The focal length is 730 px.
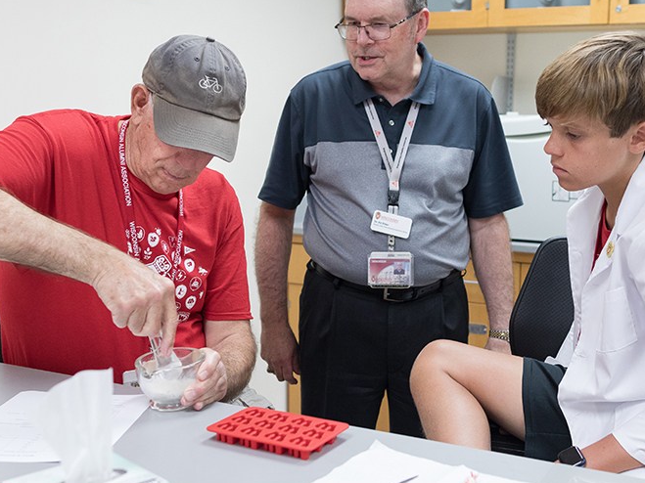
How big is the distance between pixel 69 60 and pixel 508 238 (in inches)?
53.2

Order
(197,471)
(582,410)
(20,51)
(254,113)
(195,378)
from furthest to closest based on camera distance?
(254,113) > (20,51) > (582,410) > (195,378) > (197,471)

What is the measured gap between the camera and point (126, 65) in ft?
7.49

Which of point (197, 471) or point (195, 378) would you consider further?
point (195, 378)

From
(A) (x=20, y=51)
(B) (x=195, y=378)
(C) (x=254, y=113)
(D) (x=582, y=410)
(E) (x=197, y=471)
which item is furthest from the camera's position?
(C) (x=254, y=113)

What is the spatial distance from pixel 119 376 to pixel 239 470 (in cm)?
53

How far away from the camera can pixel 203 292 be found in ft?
4.81

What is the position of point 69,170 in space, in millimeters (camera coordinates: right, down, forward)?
(-469, -132, 1353)

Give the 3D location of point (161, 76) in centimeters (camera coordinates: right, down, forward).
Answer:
(-28, -29, 127)

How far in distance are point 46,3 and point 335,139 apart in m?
0.88

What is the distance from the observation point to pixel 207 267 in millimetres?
1469

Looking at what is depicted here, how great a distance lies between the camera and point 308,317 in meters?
2.03

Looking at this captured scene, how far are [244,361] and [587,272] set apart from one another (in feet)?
2.31

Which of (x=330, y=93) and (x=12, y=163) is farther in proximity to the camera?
(x=330, y=93)

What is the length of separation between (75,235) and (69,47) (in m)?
1.22

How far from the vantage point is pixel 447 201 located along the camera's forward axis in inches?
75.5

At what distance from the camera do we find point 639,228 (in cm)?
118

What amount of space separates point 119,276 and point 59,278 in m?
0.35

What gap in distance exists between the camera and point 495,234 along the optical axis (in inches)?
78.4

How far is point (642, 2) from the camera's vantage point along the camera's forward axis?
9.07ft

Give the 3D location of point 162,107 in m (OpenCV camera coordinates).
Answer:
(-0.28, -0.24, 1.27)

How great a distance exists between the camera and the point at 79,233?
106 centimetres

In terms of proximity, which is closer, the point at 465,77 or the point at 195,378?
the point at 195,378
